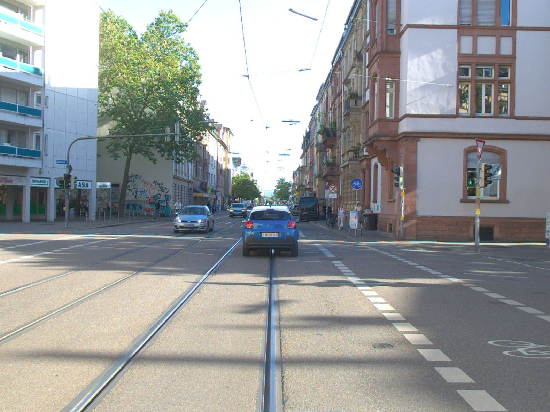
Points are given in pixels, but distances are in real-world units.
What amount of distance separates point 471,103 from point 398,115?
349 centimetres

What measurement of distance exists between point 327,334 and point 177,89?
50.0 m

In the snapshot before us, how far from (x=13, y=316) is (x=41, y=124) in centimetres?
3544

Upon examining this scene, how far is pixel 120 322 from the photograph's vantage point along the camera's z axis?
289 inches

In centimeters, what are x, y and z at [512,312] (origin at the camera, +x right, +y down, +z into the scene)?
(348, 149, 819)

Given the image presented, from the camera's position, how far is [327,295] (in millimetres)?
9650

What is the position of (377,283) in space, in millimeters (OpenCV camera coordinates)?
(2011, 1455, 11035)

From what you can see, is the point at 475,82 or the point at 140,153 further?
the point at 140,153

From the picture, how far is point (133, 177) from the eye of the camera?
6220 cm

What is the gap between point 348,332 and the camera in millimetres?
6855

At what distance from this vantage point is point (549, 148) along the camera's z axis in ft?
86.9

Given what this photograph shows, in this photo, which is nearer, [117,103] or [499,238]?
[499,238]

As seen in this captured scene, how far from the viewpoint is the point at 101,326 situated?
699 cm

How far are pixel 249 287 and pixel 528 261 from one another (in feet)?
36.1

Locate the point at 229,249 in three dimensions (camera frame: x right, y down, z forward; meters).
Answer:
(-1.57, 1.43, 19.30)

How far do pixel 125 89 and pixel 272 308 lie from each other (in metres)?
45.7

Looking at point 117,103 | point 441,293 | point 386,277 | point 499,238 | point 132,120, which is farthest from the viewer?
point 117,103

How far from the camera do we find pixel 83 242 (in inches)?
861

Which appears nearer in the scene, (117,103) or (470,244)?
(470,244)

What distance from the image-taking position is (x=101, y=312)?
795cm

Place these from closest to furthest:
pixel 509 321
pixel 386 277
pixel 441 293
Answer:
pixel 509 321, pixel 441 293, pixel 386 277

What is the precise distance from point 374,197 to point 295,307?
2983 centimetres

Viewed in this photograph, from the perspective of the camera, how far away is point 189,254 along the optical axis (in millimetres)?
16988
